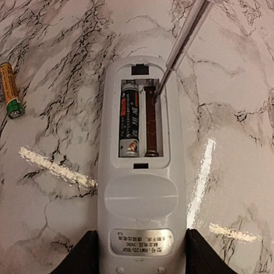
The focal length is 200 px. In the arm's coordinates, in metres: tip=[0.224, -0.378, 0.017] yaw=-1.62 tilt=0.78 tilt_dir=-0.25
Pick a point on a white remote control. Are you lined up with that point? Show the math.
White remote control: at (139, 204)
Where the gripper would land if it went straight down: (141, 240)
Gap right in the image ≈ -0.004 m
Gap up in the image ≈ 0.020 m
Image right, in the arm's axes = (cos(yaw), sin(yaw)) = (cos(-1.62), sin(-1.62)) = (-0.049, -0.999)
Image up, in the arm's axes = (-sin(yaw), cos(yaw)) = (0.999, -0.049)
Move = gap right × image right + gap up × image up = -0.004 × (-0.049, -0.999) + 0.020 × (0.999, -0.049) = (0.020, 0.003) m
New position = tip + move = (0.224, -0.378) + (0.020, 0.003) = (0.244, -0.375) m
Distance to move = √(0.020² + 0.003²) = 0.02022 m
Lined up (within 0.02 m)? 0.02022 ≥ 0.02, so no
